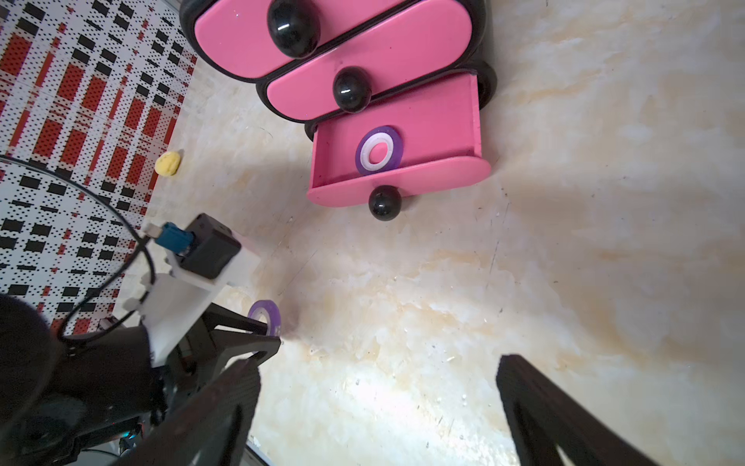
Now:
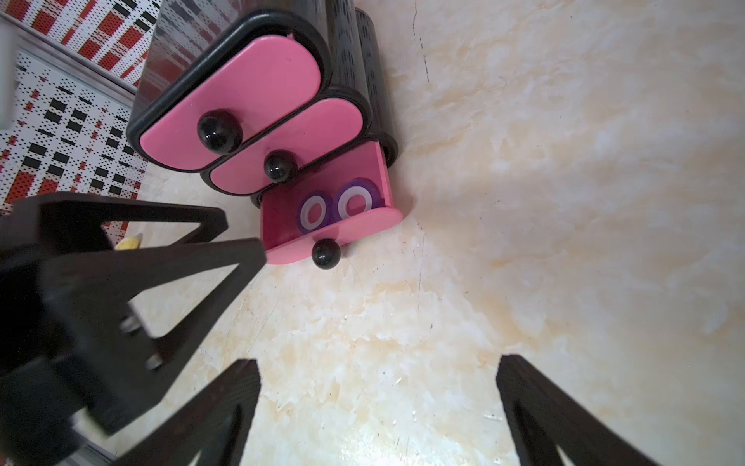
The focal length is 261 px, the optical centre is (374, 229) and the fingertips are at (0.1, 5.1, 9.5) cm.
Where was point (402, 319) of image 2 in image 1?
[464, 295]
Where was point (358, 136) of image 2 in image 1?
[456, 62]
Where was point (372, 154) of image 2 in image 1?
[465, 89]
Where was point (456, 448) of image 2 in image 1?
[510, 446]
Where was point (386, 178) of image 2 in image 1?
[478, 122]
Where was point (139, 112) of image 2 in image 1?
out of view
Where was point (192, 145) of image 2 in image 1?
[254, 42]
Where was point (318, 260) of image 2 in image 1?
[376, 208]
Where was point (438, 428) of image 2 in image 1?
[491, 420]
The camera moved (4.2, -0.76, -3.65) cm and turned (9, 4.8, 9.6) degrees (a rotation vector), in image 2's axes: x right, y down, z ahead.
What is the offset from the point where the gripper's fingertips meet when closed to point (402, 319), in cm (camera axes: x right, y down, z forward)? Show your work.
Match in image 1: (464, 295)
Lens distortion: small
Without the rotation = (464, 295) rotated by (-9, -4.8, -9.6) degrees = (457, 323)
Disparity in x = 457 - 402 = 55 px
Pixels from centre = 457 - 374 = 83 px
Depth = (focal length * move right - pixels from centre * move ahead) / disparity = (261 * 4.2 - 83 * (-3.65)) / 55 = (1096.2 - (-302.95)) / 55 = 1399.15 / 55 = 25.4 cm
Right of the camera ≈ 2.8 cm
Down from the camera ≈ 8.2 cm
From the fingertips = (right, down, depth) - fingertips = (2.8, 8.2, 25.4) - (0.1, 5.1, 9.5) = (2.7, 3.1, 15.9) cm
Would the fingertips close on that exact spot? no
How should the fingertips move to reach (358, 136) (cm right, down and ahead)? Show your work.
Match in image 1: (456, 62)
Lens distortion: small
Without the rotation = (456, 62) rotated by (-9, -4.8, -9.6) degrees = (404, 109)
Disparity in x = 404 - 358 = 46 px
Pixels from centre = 404 - 374 = 30 px
Depth = (focal length * move right - pixels from centre * move ahead) / disparity = (261 * 4.2 - 30 * (-3.65)) / 46 = (1096.2 - (-109.5)) / 46 = 1205.7 / 46 = 26.2 cm
Right of the camera ≈ -1.6 cm
Down from the camera ≈ -8.7 cm
From the fingertips = (right, down, depth) - fingertips = (-1.6, -8.7, 26.2) - (0.1, 5.1, 9.5) = (-1.7, -13.8, 16.7) cm
Would the fingertips close on that exact spot? no
